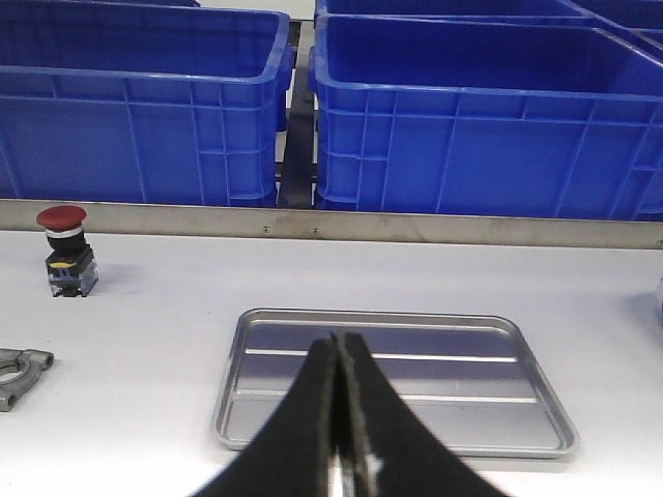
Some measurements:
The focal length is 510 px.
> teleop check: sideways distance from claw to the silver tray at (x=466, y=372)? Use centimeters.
right by 10.2 cm
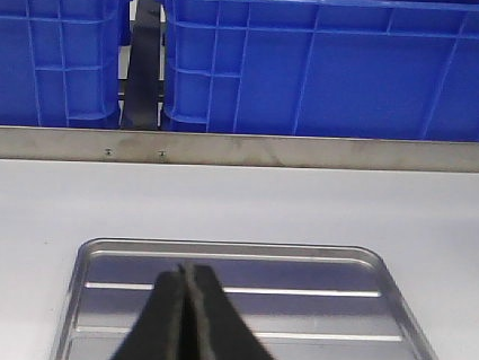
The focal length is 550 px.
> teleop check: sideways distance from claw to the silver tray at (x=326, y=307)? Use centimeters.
right by 10.2 cm
